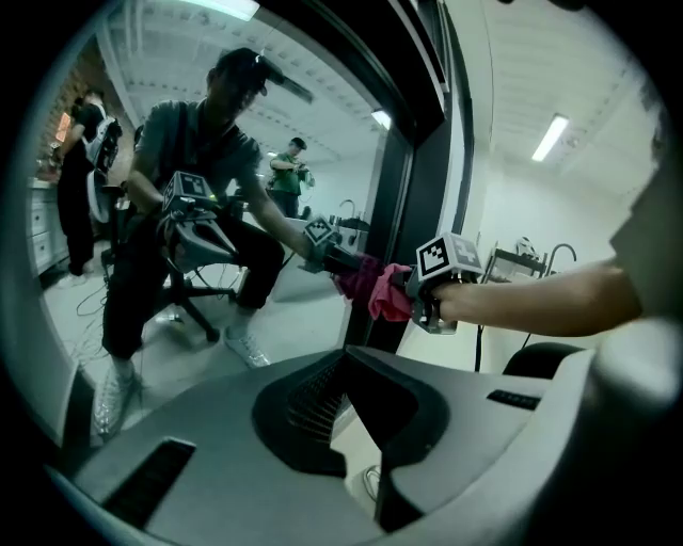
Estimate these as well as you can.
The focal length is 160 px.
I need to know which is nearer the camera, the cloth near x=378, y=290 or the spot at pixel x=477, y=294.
Looks like the spot at pixel x=477, y=294.
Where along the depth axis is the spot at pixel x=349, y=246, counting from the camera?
That's 150 centimeters.
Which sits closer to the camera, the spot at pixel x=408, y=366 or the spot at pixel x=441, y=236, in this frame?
The spot at pixel x=408, y=366, I think.
